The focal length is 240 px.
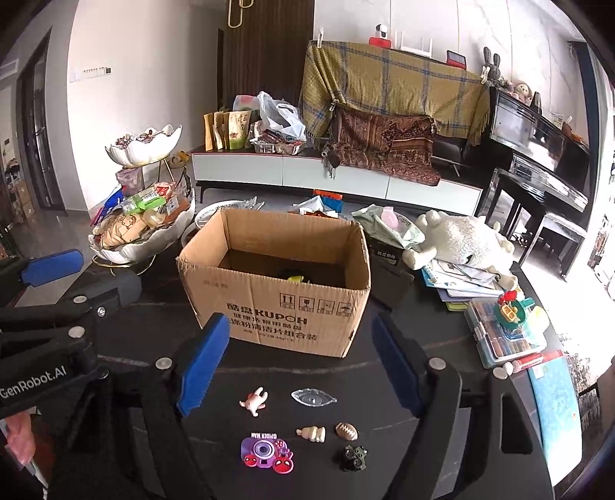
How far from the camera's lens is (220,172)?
4.821 feet

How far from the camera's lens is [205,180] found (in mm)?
1532

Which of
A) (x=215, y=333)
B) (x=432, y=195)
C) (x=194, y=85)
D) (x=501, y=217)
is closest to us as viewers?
(x=215, y=333)

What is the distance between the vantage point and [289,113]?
4.289ft

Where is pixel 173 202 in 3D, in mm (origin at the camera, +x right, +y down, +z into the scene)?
(-276, -105, 452)

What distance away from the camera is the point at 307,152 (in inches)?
54.75

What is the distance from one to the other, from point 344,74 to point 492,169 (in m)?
1.115

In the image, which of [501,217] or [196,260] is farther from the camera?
[501,217]

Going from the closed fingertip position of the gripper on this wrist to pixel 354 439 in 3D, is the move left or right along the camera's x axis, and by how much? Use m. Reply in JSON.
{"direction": "right", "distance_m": 0.065}

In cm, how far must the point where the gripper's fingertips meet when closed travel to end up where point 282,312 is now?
15.6

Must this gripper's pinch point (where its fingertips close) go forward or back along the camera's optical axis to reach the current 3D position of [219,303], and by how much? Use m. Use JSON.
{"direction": "forward", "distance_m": 0.163}

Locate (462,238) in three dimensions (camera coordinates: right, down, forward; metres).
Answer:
(0.349, -0.026, 0.426)

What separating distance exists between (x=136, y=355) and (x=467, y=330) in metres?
0.603

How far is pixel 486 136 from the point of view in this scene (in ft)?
3.505

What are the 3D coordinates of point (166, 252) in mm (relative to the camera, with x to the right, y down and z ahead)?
(-335, 4, 521)

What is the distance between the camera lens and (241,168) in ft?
4.676

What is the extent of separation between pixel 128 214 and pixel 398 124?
150.0 cm

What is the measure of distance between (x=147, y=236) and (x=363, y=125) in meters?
1.399

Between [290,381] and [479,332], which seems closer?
[290,381]

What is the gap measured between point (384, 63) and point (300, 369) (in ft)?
5.242

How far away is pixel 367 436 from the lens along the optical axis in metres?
0.230

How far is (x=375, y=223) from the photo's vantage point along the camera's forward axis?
18.22 inches

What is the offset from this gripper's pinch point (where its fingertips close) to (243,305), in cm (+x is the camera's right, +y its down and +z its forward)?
(-7.3, 3.3, 15.6)

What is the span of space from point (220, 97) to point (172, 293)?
12.741 feet

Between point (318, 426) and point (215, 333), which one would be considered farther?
point (318, 426)

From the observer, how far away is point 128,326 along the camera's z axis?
339mm

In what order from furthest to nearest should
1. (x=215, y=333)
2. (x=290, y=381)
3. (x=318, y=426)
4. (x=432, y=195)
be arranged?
(x=432, y=195) → (x=290, y=381) → (x=318, y=426) → (x=215, y=333)
